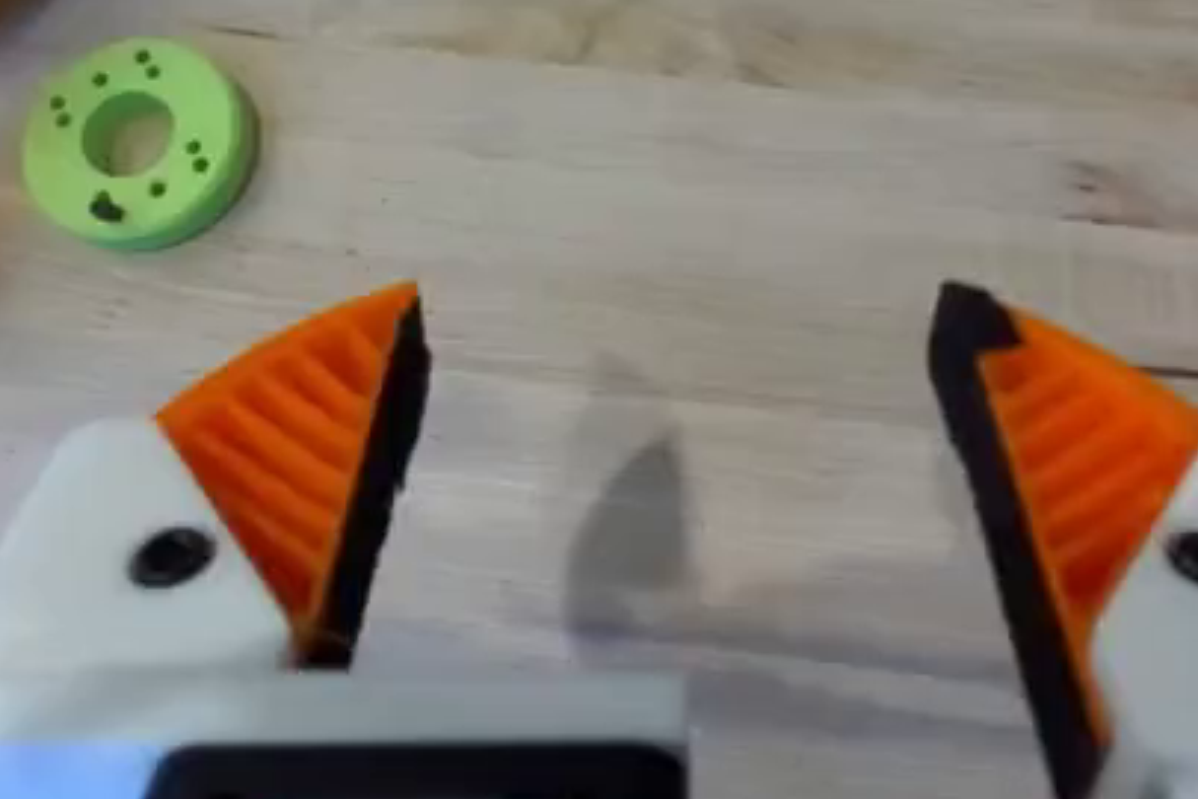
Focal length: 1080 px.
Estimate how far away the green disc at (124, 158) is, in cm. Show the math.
True span ≈ 8.6 cm
Opposite edges: (59, 224), (213, 70)
Span in the image = √((213 - 59)² + (224 - 70)²) = 218 px
Distance = focal length · true span / span in the image = 1080 · 8.6 / 218 = 42.6 cm
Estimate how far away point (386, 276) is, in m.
0.437
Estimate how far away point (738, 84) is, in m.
0.458
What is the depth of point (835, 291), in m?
0.430
